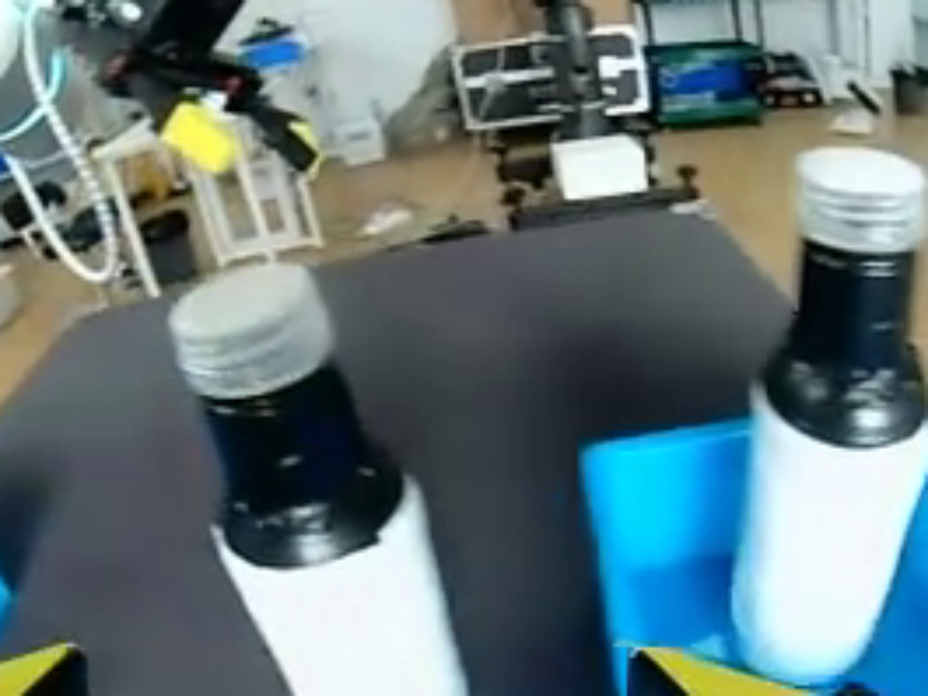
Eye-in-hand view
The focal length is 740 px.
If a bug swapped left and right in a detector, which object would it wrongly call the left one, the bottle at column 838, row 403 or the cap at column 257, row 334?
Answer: The bottle
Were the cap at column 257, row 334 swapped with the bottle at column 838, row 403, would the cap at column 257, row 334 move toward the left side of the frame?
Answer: No
